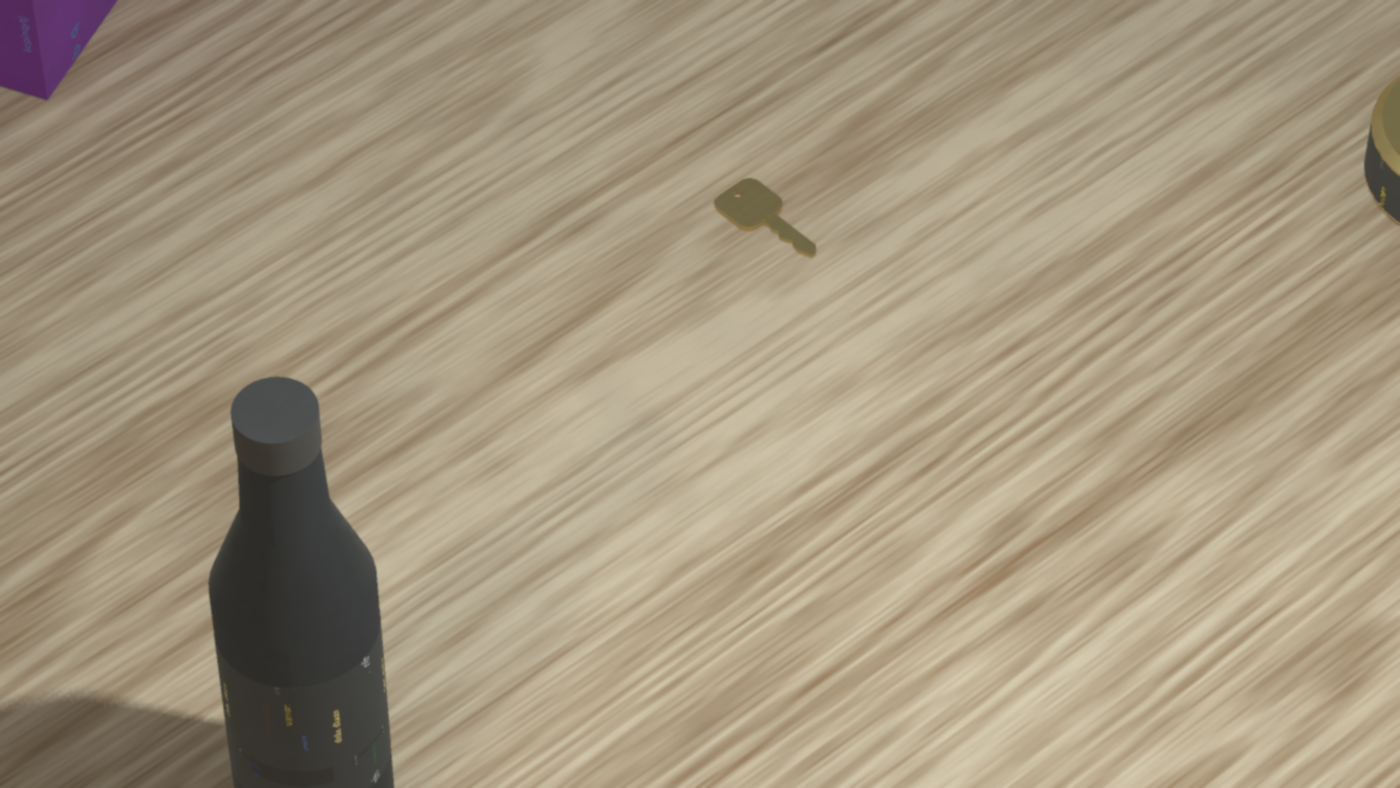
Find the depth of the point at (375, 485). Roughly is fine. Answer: The range from the camera to the point at (375, 485) is 1.8 meters.
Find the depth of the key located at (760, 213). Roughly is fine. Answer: The range from the camera to the key located at (760, 213) is 1.9 meters.
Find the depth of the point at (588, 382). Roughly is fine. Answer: The range from the camera to the point at (588, 382) is 1.8 meters.
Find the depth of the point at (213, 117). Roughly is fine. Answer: The range from the camera to the point at (213, 117) is 1.9 meters.
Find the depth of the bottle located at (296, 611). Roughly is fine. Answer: The range from the camera to the bottle located at (296, 611) is 1.5 meters.
